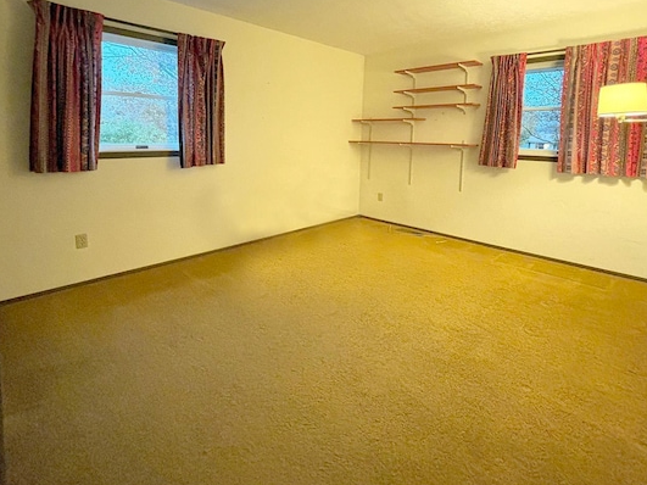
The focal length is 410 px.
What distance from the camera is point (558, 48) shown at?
3782 millimetres

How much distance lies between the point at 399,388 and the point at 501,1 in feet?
10.2

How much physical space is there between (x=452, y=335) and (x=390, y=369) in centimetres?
59

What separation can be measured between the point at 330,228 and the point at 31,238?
10.4ft

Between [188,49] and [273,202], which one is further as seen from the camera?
[273,202]

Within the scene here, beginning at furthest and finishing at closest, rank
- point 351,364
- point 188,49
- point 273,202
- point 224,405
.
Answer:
point 273,202
point 188,49
point 351,364
point 224,405

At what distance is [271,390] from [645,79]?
3.69 m

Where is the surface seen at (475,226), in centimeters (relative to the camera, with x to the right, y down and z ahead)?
(174, -19, 468)

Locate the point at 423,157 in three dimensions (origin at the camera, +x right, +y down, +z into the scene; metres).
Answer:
(1.24, -1.05, 5.06)

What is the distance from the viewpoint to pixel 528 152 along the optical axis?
4.15m

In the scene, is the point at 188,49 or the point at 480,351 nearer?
the point at 480,351

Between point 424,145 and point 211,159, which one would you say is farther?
point 424,145

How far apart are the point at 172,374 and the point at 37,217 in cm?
181

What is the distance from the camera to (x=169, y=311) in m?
2.88

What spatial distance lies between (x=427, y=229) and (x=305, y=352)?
10.7 feet

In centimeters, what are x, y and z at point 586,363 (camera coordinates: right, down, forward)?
(145, 67, 228)

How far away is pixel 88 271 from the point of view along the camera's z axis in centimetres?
339

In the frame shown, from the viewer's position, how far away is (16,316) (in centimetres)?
279

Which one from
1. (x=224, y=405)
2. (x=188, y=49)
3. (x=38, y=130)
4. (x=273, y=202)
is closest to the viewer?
(x=224, y=405)

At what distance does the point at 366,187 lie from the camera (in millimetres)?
5788

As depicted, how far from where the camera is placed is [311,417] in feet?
6.01

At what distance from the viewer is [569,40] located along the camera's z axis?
3.72 metres

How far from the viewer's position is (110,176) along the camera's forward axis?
3.37 meters
